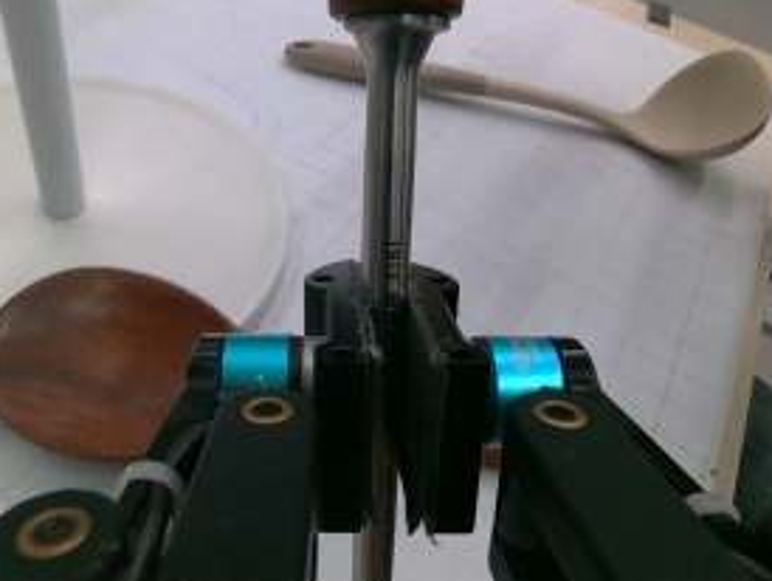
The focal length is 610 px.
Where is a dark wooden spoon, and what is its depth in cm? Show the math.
Location: (88, 339)
Edges: (27, 439), (148, 276)
Span in the image = √((148 − 27)² + (439 − 276)²) = 203 px
True span ≈ 7.2 cm
Distance = focal length × true span / span in the image = 610 × 7.2 / 203 = 21.6 cm
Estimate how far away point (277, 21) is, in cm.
43.6
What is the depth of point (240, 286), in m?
0.268
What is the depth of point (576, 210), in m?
0.350
